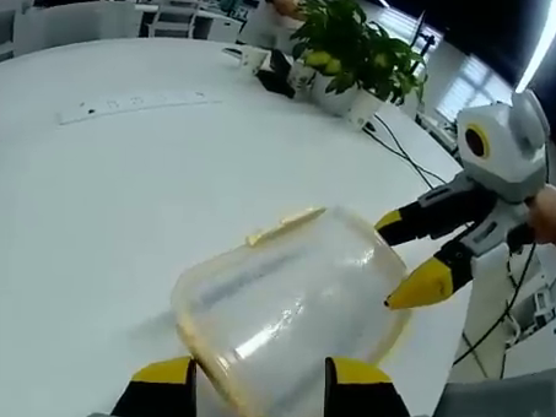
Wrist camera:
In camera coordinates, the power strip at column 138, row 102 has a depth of 13.9 inches.
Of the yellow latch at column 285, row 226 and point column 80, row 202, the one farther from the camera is point column 80, row 202.
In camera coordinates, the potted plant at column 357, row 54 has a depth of 20.6 inches.
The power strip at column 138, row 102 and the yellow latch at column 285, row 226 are 13.8 inches apart.
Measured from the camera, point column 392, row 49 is 19.4 inches away.
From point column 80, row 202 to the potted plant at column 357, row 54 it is 24.3 inches.
